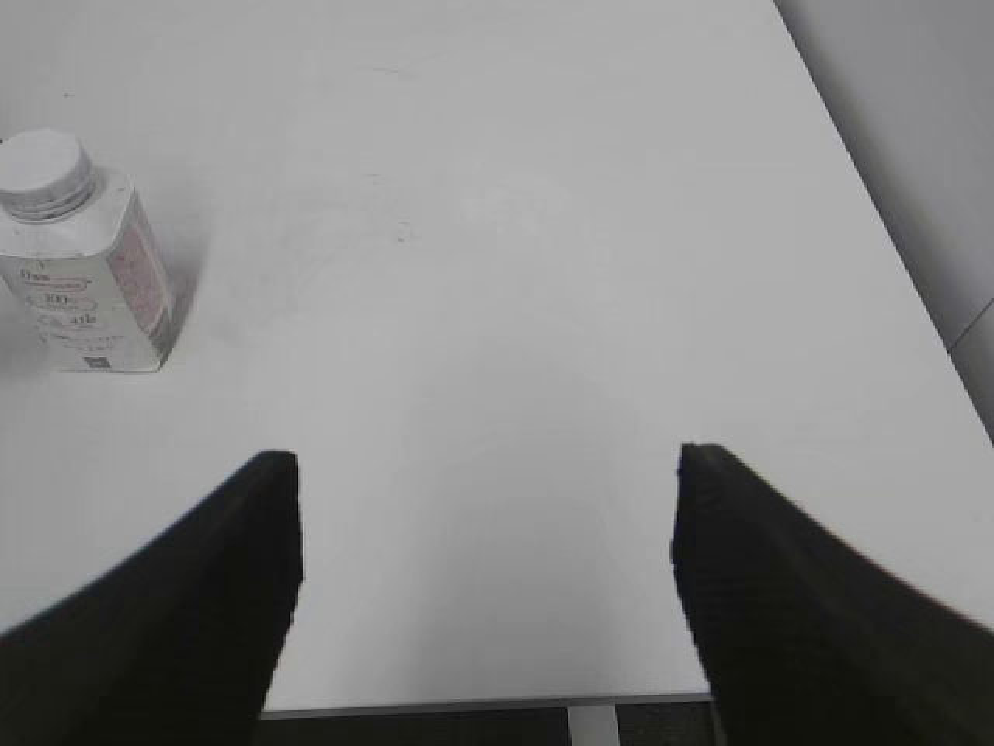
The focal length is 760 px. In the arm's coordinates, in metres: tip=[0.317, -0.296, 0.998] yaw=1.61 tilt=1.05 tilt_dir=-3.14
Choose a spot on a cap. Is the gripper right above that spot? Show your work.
Cap: pixel (47, 170)
Going straight down, the gripper lands at: (452, 743)
Error right in the image ≈ -0.174 m
Error up in the image ≈ 0.200 m
Image right, in the arm's axes = (cos(yaw), sin(yaw)) = (cos(1.61), sin(1.61)) = (-0.039, 0.999)
Image up, in the arm's axes = (-sin(yaw), cos(yaw)) = (-0.999, -0.039)
Move = error right * image right + error up * image up = -0.174 * (-0.039, 0.999) + 0.200 * (-0.999, -0.039) = (-0.193, -0.182) m
New position = tip + move = (0.317, -0.296) + (-0.193, -0.182) = (0.124, -0.478) m
Length of the move = sqrt((-0.193)^2 + (-0.182)^2) = 0.265 m
Lined up (within 0.02 m)? 0.265 >= 0.02, so no
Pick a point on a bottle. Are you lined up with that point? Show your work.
Bottle: pixel (81, 263)
Going straight down, the gripper lands at: (452, 743)
Error right in the image ≈ -0.166 m
Error up in the image ≈ 0.180 m
Image right, in the arm's axes = (cos(yaw), sin(yaw)) = (cos(1.61), sin(1.61)) = (-0.039, 0.999)
Image up, in the arm's axes = (-sin(yaw), cos(yaw)) = (-0.999, -0.039)
Move = error right * image right + error up * image up = -0.166 * (-0.039, 0.999) + 0.180 * (-0.999, -0.039) = (-0.173, -0.173) m
New position = tip + move = (0.317, -0.296) + (-0.173, -0.173) = (0.144, -0.469) m
Length of the move = sqrt((-0.173)^2 + (-0.173)^2) = 0.245 m
Lined up (within 0.02 m)? 0.245 >= 0.02, so no
